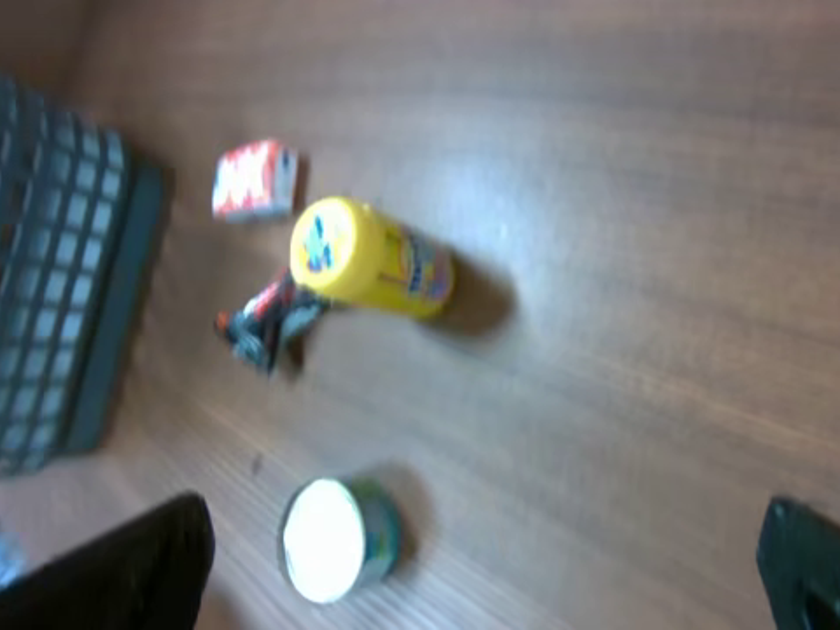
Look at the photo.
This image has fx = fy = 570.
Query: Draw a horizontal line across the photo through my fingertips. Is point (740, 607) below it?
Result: yes
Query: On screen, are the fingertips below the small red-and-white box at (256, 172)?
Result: yes
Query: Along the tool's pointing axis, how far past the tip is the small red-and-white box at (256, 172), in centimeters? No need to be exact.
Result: 39 centimeters
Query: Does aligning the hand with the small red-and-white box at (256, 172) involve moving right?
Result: no
